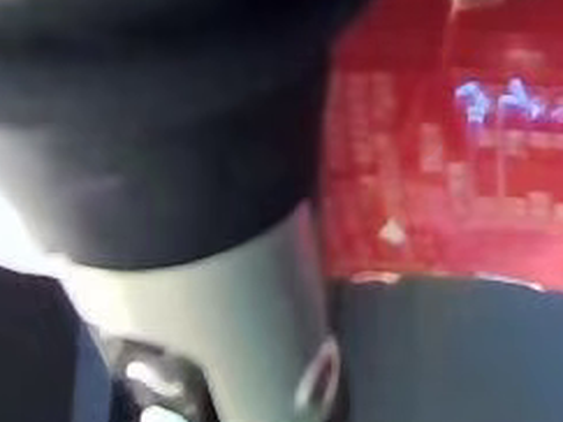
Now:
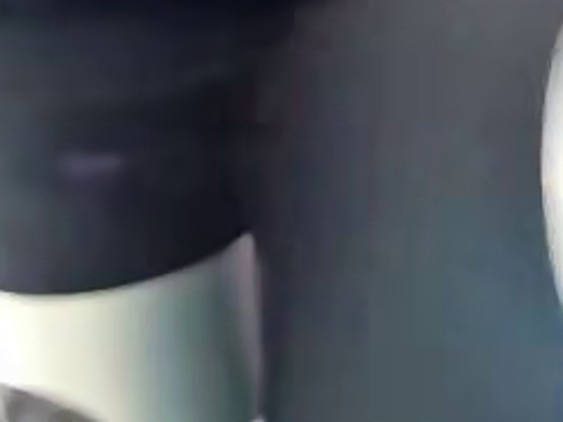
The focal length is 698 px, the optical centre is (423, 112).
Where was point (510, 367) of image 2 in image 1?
[553, 411]
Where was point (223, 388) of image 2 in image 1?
on the gripper
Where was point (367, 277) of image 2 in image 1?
[416, 322]
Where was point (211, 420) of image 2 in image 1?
on the gripper
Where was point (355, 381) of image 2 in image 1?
[407, 417]
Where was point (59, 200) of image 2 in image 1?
on the gripper
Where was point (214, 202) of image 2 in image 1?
on the gripper
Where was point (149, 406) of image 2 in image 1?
on the gripper
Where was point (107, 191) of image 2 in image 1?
on the gripper
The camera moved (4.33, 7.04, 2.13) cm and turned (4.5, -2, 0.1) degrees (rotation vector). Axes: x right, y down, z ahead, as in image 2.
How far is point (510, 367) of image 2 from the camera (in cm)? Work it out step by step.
Match in image 1: (553, 411)
Lens distortion: small
With the camera's turn undone = (553, 411) rotated by (-4.5, 2, -0.1) degrees = (584, 481)
Shift in y = 481 - 367 = 114 px
Pixels from centre = 481 - 112 = 369 px
Depth = (focal length * move down - pixels from centre * move ahead) / shift = (698 * 7.04 - 369 * 2.13) / 114 = (4913.92 - 785.97) / 114 = 4127.95 / 114 = 36.2 cm
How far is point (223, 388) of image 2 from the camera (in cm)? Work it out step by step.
Match in image 1: it moves with the camera, so can't triangulate
Depth: about 8.0 cm
